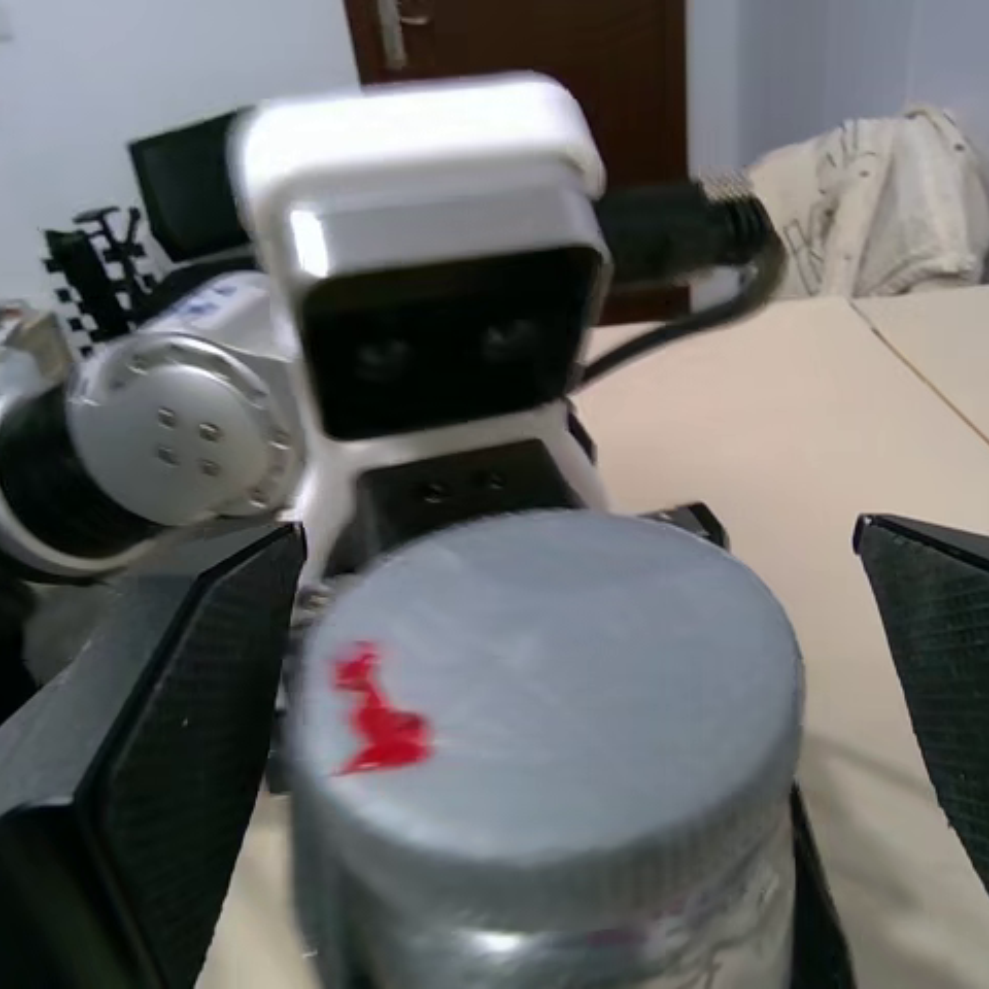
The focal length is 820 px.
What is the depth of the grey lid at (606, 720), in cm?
7.2
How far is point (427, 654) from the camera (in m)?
0.07
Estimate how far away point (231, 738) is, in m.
0.07
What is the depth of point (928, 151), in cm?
100.3
